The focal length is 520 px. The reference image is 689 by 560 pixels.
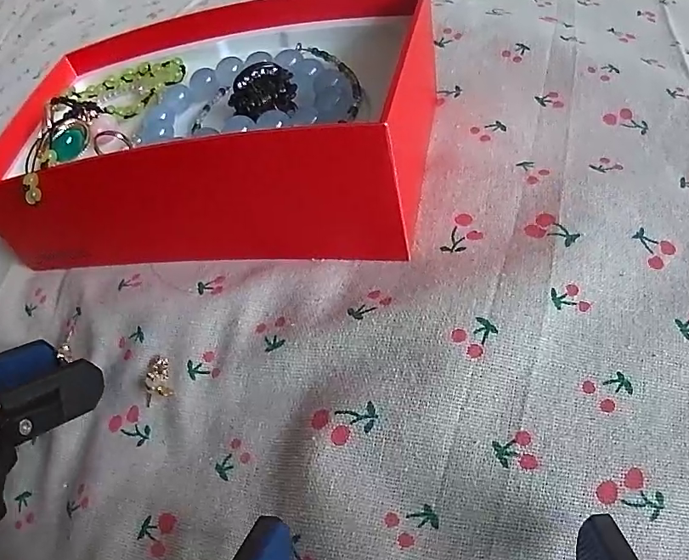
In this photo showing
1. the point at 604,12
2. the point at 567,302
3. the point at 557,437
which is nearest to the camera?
the point at 557,437

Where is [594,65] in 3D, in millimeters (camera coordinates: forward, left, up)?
(206, -107, 104)

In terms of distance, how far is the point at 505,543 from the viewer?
0.367 feet

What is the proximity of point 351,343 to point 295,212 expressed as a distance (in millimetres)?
44

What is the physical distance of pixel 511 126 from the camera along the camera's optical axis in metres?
0.20

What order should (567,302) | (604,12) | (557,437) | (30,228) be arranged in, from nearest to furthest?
(557,437) → (567,302) → (30,228) → (604,12)

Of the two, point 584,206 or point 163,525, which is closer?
point 163,525

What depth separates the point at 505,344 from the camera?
141 mm

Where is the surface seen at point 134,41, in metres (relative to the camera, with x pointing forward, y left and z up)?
(0.216, 0.102, 0.117)

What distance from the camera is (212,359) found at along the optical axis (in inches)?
6.50

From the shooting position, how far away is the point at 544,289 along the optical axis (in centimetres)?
14.8

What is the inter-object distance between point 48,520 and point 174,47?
0.652 ft

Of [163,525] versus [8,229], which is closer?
[163,525]

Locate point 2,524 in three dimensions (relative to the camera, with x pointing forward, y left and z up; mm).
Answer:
(147, 131, -78)

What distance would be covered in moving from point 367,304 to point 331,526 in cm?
6.7

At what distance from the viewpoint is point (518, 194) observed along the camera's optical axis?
0.18 meters

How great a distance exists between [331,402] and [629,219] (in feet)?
0.38

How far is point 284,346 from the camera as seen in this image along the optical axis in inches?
6.31

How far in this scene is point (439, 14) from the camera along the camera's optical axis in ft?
0.80

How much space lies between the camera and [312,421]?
143 mm

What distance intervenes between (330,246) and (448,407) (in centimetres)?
6.7

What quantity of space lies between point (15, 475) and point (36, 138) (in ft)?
0.48

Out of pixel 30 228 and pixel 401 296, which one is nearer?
pixel 401 296
